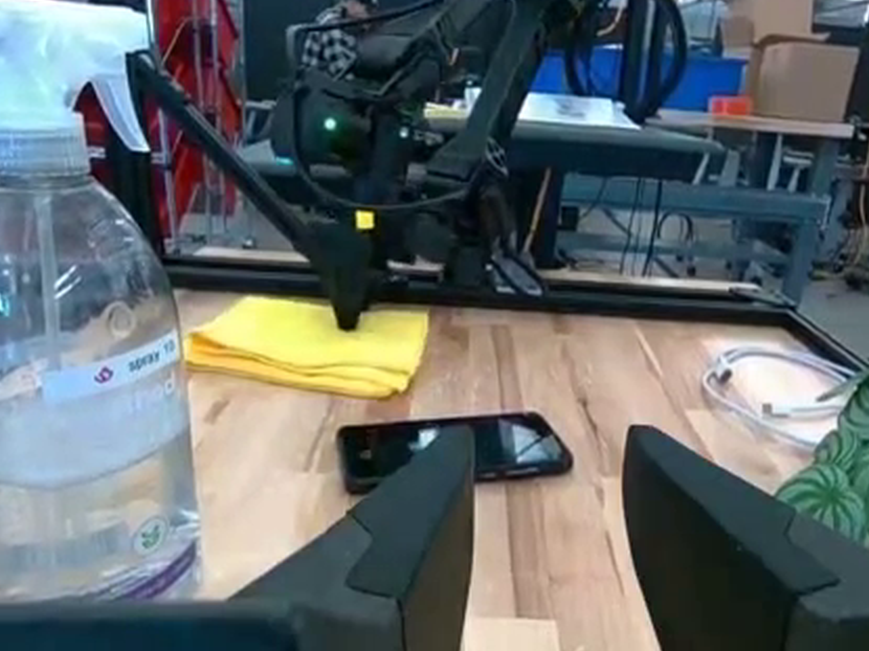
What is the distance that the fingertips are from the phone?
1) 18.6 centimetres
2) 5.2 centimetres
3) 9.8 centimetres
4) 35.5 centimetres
4) 35.5 centimetres
